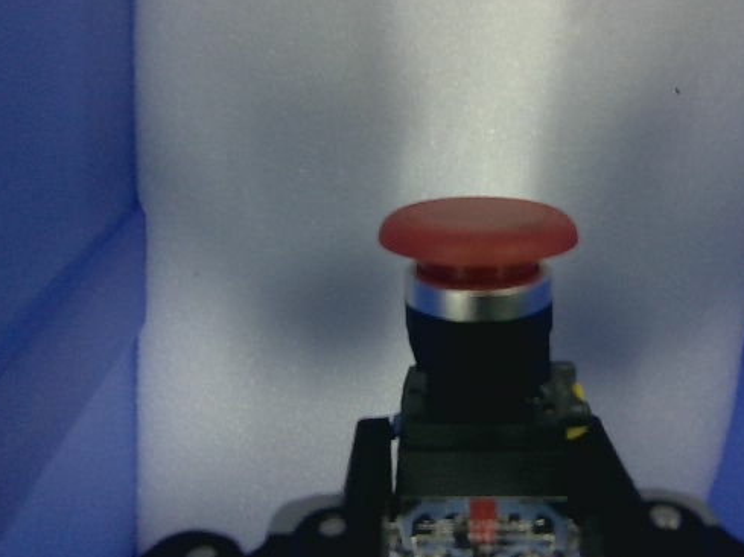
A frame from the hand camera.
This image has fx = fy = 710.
wrist-cam TCP alignment to the red button near (467, 241): left: 0.003 m and up: 0.052 m
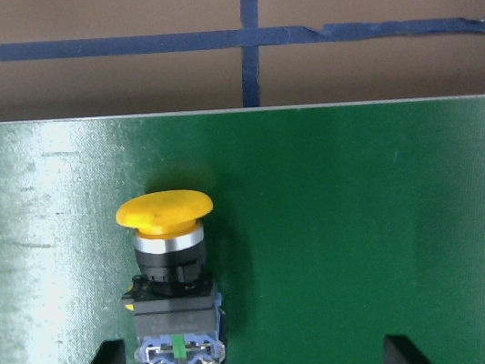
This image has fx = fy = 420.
wrist-cam TCP alignment to the yellow button near (165, 214): left: 0.034 m and up: 0.048 m
